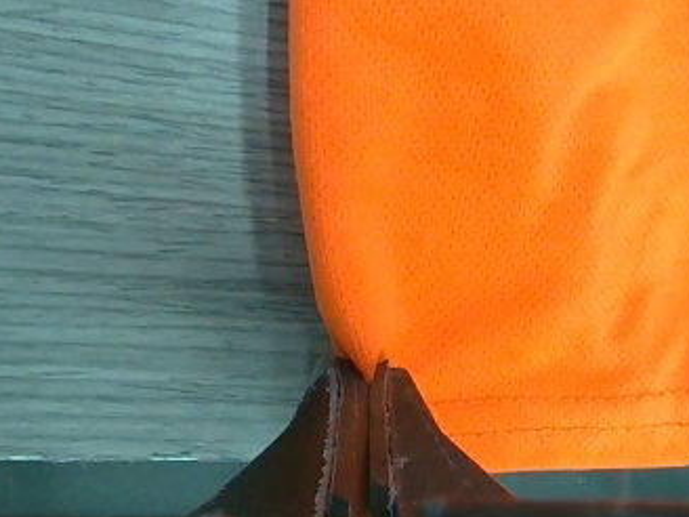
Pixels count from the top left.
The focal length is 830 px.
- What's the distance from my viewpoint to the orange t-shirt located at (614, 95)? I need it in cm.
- ~15.0 centimetres
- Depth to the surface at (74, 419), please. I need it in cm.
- ~14.9 centimetres
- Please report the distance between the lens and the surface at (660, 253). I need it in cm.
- ~16.3 centimetres
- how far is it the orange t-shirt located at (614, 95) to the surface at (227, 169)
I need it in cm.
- ~7.1 centimetres
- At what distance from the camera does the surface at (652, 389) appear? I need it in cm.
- ~16.7 centimetres
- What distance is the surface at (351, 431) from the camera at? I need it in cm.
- ~11.4 centimetres
